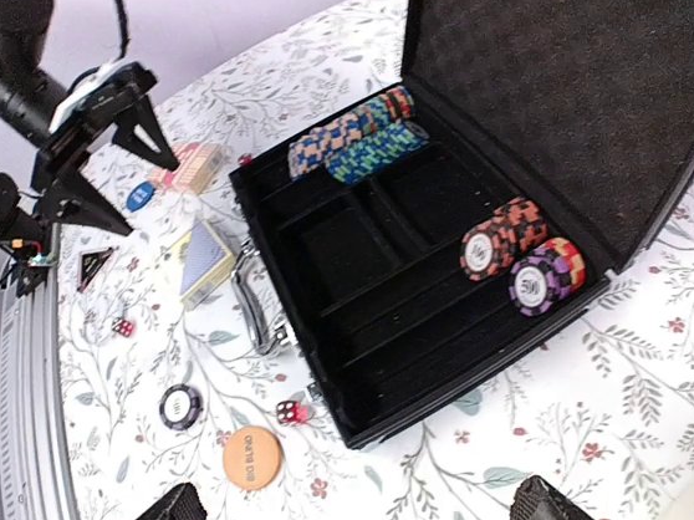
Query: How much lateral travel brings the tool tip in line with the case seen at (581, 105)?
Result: Best guess: 15.2 cm right.
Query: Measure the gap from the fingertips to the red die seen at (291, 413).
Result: It's 20.0 cm.
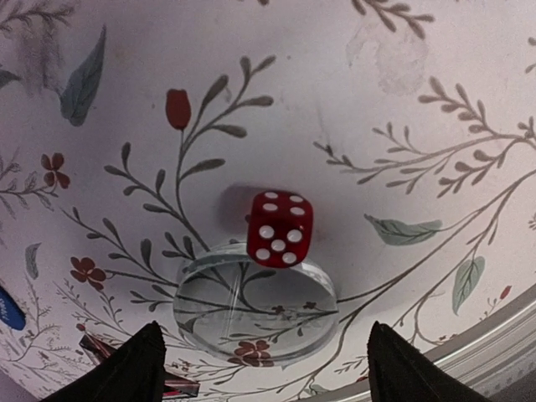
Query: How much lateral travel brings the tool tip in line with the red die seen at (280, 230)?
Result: Best guess: 0.3 cm right.
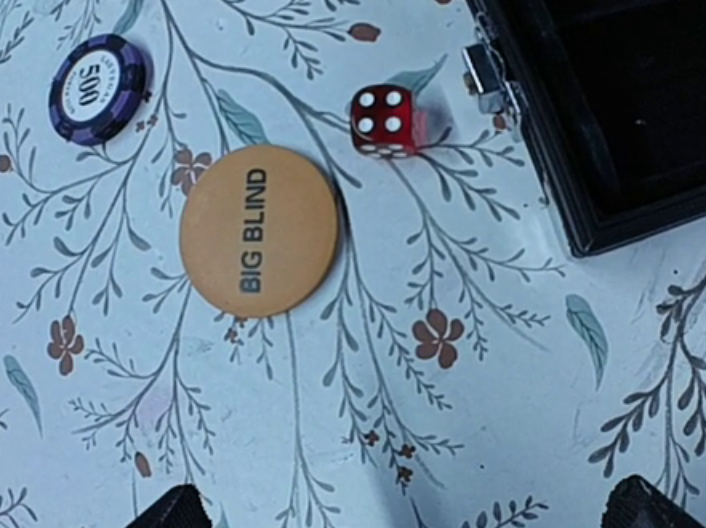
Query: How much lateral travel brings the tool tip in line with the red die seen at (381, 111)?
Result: Best guess: 0.6 cm left.
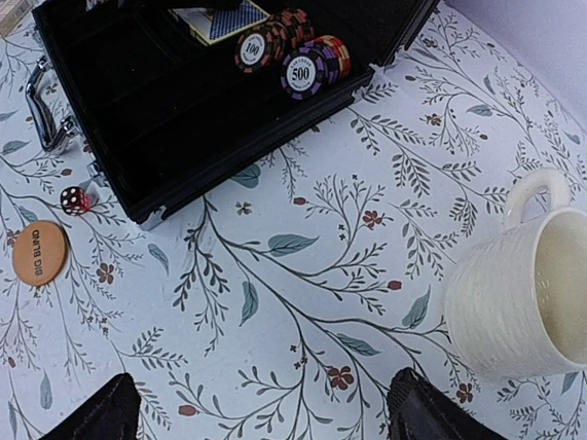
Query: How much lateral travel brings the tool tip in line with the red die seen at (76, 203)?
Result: Best guess: 12.7 cm left.
